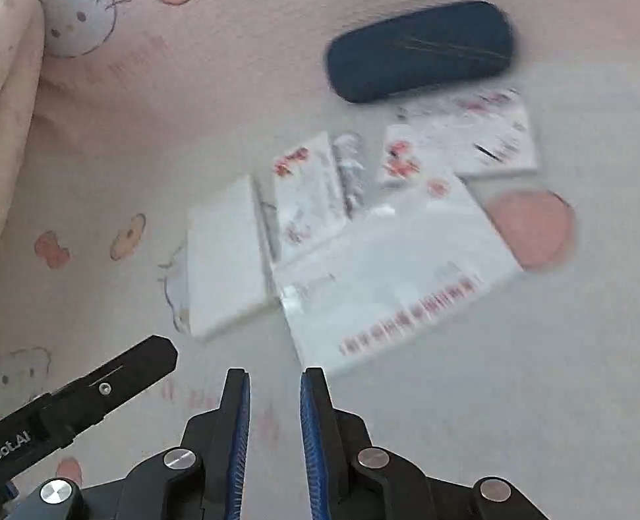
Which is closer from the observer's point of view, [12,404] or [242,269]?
[242,269]

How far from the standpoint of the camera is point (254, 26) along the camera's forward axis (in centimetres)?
34.7

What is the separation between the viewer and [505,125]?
250mm

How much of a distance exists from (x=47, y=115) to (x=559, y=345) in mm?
624

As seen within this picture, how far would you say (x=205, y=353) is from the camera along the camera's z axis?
0.287m

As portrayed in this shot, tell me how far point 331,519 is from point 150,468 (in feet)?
0.122

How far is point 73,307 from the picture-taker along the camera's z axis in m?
0.425

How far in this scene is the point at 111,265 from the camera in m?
0.422

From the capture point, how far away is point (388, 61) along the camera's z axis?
0.291 meters

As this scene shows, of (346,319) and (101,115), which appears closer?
(346,319)

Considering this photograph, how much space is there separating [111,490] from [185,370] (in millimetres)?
237

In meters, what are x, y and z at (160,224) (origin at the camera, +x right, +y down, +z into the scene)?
(-0.170, -0.039, 0.410)

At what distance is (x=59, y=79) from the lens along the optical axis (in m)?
0.449

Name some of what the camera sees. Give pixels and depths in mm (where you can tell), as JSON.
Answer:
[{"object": "white notepad", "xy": [227, 258], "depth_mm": 327}, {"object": "dark blue glasses case", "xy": [420, 48]}]

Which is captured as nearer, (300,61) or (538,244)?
(538,244)

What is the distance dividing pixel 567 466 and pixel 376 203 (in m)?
0.204

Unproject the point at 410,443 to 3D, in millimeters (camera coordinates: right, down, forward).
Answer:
(48, 93, 188)

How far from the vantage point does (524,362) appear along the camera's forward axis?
18.1 cm
